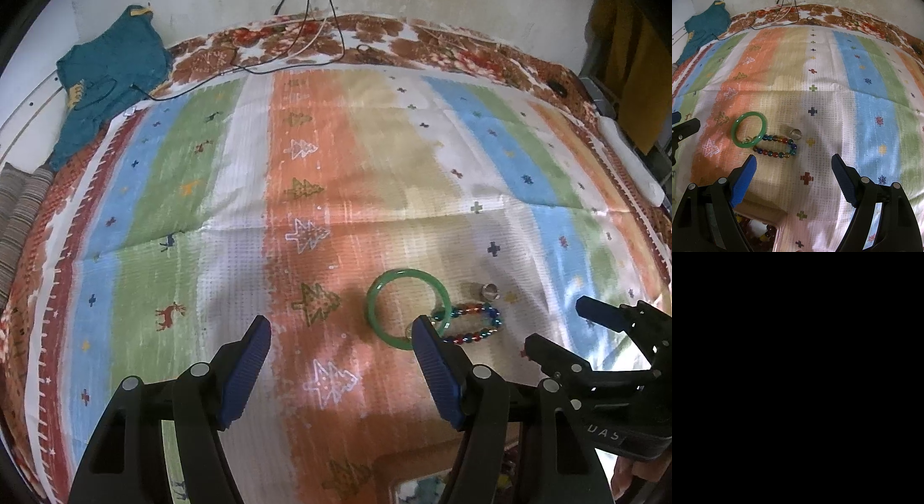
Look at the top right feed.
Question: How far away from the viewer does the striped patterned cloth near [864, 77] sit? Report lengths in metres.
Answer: 0.252 metres

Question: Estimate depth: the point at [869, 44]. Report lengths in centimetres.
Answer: 34.7 centimetres

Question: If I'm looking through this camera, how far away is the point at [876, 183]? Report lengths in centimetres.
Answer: 15.6 centimetres

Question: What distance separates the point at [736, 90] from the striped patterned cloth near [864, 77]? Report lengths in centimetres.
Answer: 31.7 centimetres

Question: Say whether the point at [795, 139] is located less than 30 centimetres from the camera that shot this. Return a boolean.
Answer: True

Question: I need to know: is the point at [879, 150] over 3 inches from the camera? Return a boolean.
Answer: True

